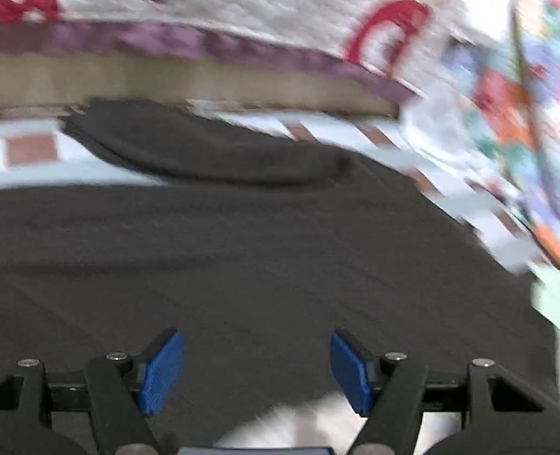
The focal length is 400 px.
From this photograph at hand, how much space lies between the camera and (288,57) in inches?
24.30

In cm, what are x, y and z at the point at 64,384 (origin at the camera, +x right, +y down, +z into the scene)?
(-5.2, 3.8, 8.4)

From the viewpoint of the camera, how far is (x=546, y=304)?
0.543 meters

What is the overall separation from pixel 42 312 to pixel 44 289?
0.079ft

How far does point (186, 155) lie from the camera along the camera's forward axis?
0.487m

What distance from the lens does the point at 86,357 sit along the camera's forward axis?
0.281 metres

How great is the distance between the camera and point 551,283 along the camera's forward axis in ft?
1.906

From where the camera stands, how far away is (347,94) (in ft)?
2.502

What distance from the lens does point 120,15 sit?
43.9 centimetres

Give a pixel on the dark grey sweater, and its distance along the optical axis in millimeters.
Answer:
(226, 256), 414 millimeters

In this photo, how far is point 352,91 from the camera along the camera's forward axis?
76.2 centimetres

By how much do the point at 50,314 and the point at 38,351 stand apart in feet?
0.120

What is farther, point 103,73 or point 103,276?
point 103,73

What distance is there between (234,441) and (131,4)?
1.643 ft

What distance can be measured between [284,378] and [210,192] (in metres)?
0.237

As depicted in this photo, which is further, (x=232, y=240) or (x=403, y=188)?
(x=403, y=188)

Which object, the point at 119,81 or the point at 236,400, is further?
the point at 119,81

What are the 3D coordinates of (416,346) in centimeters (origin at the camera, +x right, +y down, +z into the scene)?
(14.5, 12.3, 39.7)
